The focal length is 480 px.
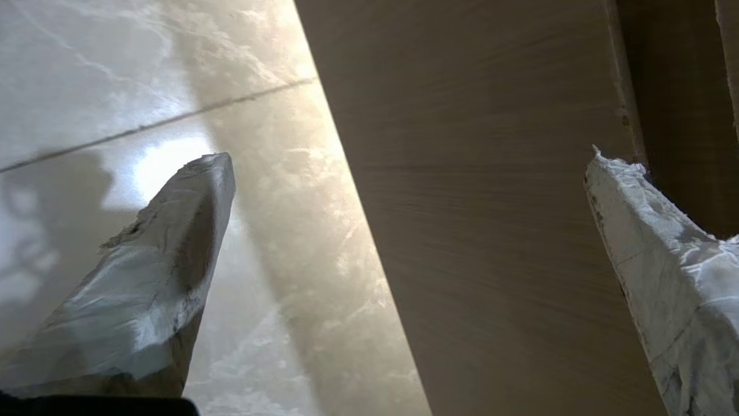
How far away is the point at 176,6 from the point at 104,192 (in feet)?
0.704

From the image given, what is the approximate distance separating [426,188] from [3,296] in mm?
436

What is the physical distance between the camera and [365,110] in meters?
0.331

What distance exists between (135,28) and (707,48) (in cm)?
51.7

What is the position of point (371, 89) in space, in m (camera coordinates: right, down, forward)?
(0.001, -0.078, 0.313)

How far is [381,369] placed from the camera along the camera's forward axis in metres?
0.664

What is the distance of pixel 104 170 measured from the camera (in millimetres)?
493

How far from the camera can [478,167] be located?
0.834 ft

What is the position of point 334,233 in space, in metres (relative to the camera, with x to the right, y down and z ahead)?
(-0.045, 0.032, 0.614)

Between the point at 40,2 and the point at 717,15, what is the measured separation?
1.810 ft

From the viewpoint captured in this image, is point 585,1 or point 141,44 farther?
point 141,44

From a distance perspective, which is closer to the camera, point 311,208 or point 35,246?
point 35,246

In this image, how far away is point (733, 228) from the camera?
159 mm

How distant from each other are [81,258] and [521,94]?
0.472 meters

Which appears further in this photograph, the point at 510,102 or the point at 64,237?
the point at 64,237

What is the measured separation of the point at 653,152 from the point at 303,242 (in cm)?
46.7

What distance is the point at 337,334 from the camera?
62.9cm

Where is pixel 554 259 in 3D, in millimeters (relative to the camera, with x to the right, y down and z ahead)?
(91, 25, 234)

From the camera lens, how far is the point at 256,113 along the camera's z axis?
559 millimetres

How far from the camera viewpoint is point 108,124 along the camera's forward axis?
1.614 ft

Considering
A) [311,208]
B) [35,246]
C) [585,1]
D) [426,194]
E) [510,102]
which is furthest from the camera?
[311,208]

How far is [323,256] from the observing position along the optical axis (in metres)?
0.610

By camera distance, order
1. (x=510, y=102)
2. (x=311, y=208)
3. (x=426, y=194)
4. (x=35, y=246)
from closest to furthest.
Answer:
(x=510, y=102), (x=426, y=194), (x=35, y=246), (x=311, y=208)
